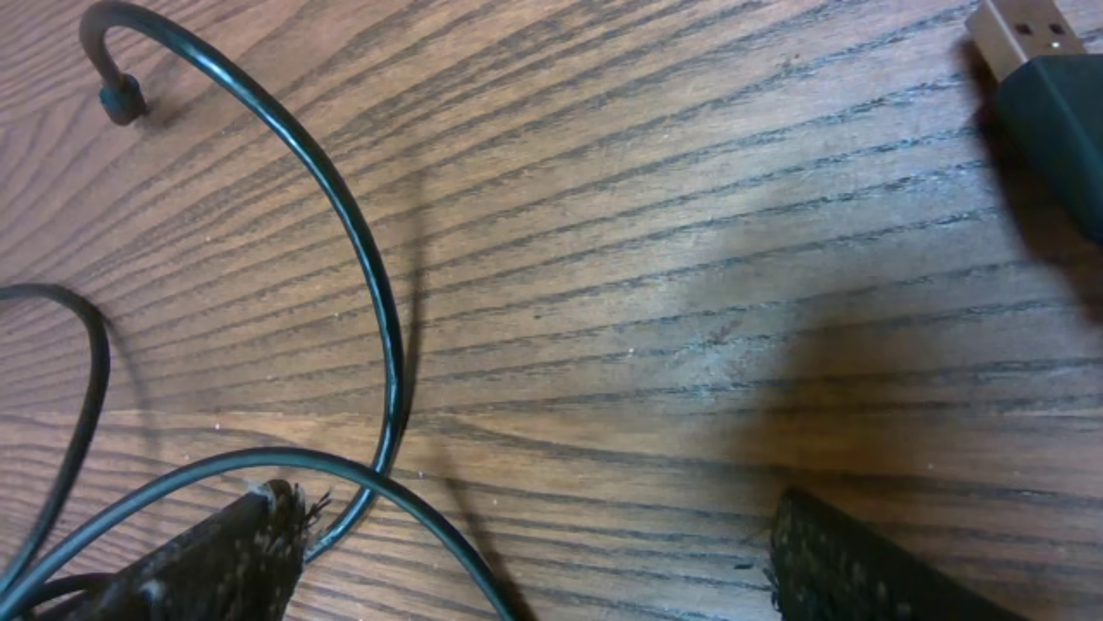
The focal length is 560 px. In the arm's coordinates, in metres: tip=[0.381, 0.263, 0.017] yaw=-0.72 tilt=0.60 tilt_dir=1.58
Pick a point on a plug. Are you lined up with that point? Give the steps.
Plug: at (1046, 71)
Spot straight below the gripper: (595, 474)
Gap right in the image ≈ 0.070 m
Gap up in the image ≈ 0.067 m
Image right, in the arm's axes = (cos(yaw), sin(yaw)) = (cos(-0.72), sin(-0.72)) = (0.752, -0.659)
Image up, in the arm's axes = (-sin(yaw), cos(yaw)) = (0.659, 0.752)
Move = gap right × image right + gap up × image up = 0.070 × (0.752, -0.659) + 0.067 × (0.659, 0.752) = (0.097, 0.004) m
New position = tip + move = (0.381, 0.263) + (0.097, 0.004) = (0.478, 0.267) m
Distance to move = √(0.097² + 0.004²) = 0.097 m
Lined up (within 0.02 m)? 0.097 ≥ 0.02, so no
